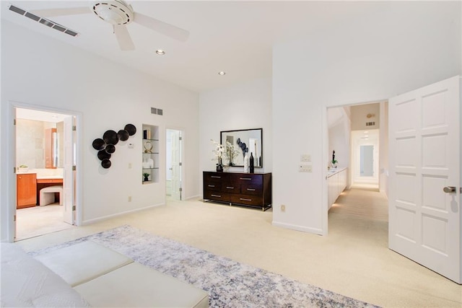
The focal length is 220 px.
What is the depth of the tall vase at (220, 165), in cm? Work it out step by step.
Opposite edges: (219, 157), (219, 172)
Real span ≈ 41.7 cm
Apparent span = 172 - 157 = 15 px
Distance from the camera = focal length · real span / apparent span = 220 · 41.7 / 15 = 611.6 cm
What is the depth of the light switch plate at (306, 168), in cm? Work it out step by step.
Opposite edges: (298, 168), (312, 168)
Real span ≈ 23.0 cm
Apparent span = 312 - 298 = 14 px
Distance from the camera = focal length · real span / apparent span = 220 · 23.0 / 14 = 361.4 cm
